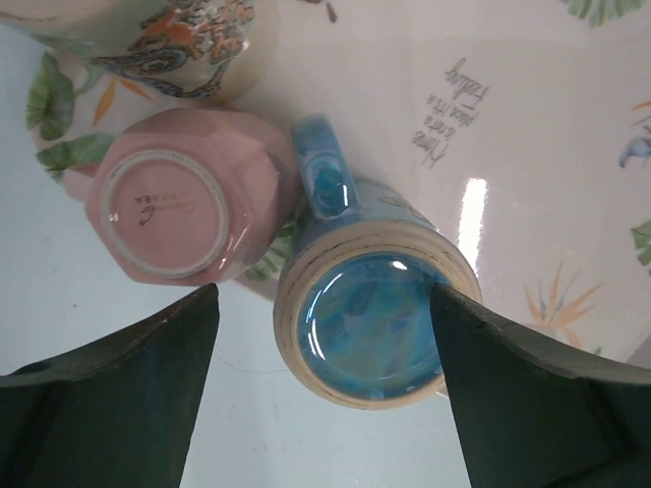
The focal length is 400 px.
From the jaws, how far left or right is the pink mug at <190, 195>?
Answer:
Left: 4.8 cm.
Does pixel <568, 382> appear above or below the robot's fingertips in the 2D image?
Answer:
Below.
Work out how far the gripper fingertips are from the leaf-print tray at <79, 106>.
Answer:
19.9 cm.
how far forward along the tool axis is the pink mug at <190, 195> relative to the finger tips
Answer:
2.4 cm.
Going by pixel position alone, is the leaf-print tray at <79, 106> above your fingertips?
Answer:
Yes.
